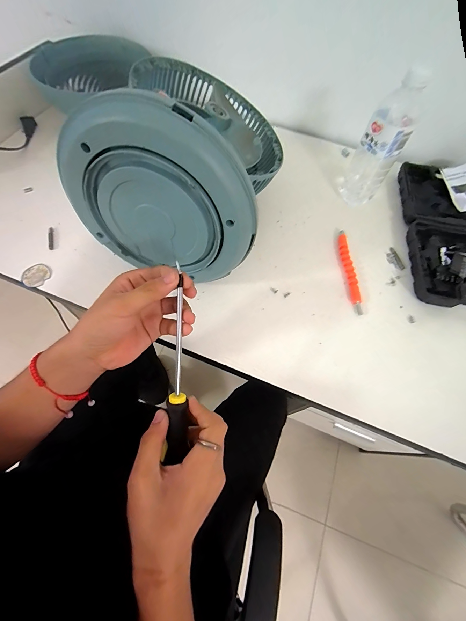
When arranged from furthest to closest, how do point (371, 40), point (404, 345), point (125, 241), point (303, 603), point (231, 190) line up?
1. point (303, 603)
2. point (371, 40)
3. point (404, 345)
4. point (125, 241)
5. point (231, 190)

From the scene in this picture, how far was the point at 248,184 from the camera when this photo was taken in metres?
0.283

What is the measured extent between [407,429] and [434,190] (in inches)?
18.80

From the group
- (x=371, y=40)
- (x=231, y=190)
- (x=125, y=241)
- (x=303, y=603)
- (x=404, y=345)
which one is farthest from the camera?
(x=303, y=603)

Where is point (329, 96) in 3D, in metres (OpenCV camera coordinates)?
(0.203, -0.448, 0.559)

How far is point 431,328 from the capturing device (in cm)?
42.0

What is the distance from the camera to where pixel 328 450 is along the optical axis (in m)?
0.986

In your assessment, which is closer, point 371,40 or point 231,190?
point 231,190

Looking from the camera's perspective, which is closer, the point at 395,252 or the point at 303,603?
the point at 395,252

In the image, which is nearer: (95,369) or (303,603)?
(95,369)

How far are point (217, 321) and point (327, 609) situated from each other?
111.9 cm

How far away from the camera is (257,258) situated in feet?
1.535

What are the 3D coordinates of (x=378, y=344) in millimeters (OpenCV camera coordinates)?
(222, 52, 409)

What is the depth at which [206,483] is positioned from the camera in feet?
0.758

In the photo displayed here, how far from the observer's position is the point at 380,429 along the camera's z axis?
0.358 metres

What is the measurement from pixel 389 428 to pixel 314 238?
331 millimetres

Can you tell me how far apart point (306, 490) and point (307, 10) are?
1.241 m

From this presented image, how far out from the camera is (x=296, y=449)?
1.037 meters

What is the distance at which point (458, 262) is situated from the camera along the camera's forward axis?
17.74 inches

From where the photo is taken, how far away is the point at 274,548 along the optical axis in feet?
1.290

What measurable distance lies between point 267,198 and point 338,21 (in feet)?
0.983

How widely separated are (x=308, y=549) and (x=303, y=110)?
124.5cm

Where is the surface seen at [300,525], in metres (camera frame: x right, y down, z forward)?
(0.226, 0.716, 0.887)
